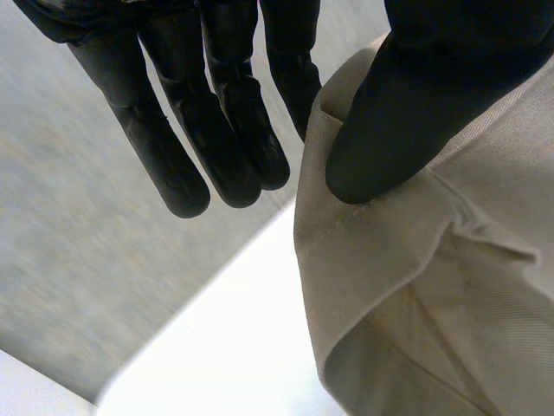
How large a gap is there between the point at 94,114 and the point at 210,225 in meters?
0.30

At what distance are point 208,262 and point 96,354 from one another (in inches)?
11.19

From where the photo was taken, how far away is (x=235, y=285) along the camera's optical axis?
67.7 cm

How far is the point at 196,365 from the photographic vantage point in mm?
557

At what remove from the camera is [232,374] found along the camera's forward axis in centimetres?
48.7

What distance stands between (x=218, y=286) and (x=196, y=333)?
4.50 inches

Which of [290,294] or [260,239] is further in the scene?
[260,239]

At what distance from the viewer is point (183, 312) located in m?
0.73

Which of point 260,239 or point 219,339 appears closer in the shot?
point 219,339

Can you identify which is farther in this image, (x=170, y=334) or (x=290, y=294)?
(x=170, y=334)

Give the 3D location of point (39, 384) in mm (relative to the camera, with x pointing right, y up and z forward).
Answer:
(-425, -309, 600)

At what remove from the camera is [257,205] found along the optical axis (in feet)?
2.53

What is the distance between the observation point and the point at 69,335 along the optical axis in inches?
25.59

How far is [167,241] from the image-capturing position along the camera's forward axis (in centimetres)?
70.0

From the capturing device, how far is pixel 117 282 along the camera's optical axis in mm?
671

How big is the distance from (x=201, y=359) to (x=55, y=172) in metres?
0.41

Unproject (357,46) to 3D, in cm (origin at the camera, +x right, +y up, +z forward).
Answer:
(19.4, 39.9, 82.0)

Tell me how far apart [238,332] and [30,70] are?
55.1 centimetres

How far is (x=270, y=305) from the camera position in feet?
1.83

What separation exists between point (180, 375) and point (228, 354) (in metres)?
0.10

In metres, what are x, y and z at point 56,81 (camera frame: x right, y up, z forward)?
(-0.377, 0.220, 0.574)
